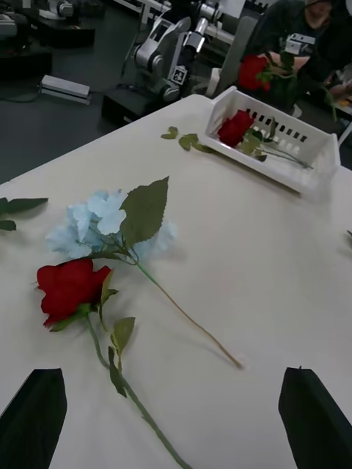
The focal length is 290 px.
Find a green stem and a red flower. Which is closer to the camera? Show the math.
Green stem: pixel (91, 327), depth ≈ 36.0 cm
Red flower: pixel (231, 133), depth ≈ 81.3 cm
Compare the depths: 36.0 < 81.3
Answer: green stem
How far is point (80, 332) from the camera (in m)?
0.353
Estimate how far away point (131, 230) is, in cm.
40.3
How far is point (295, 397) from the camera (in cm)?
10.1
